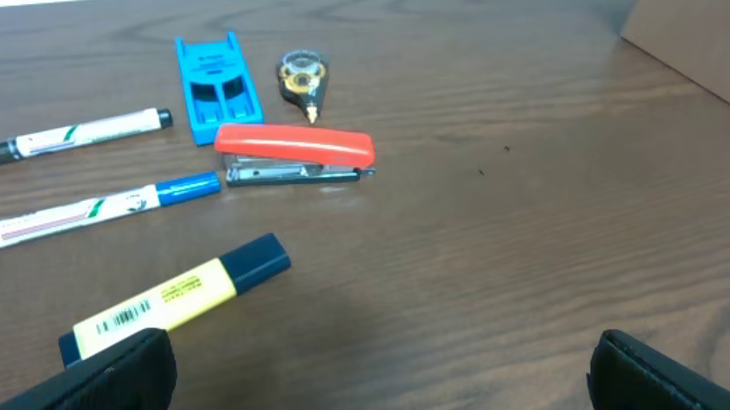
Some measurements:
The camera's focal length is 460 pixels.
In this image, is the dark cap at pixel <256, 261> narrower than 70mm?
Yes
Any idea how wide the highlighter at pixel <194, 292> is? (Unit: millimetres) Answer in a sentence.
Width-wise, the highlighter at pixel <194, 292> comes in at 23mm.
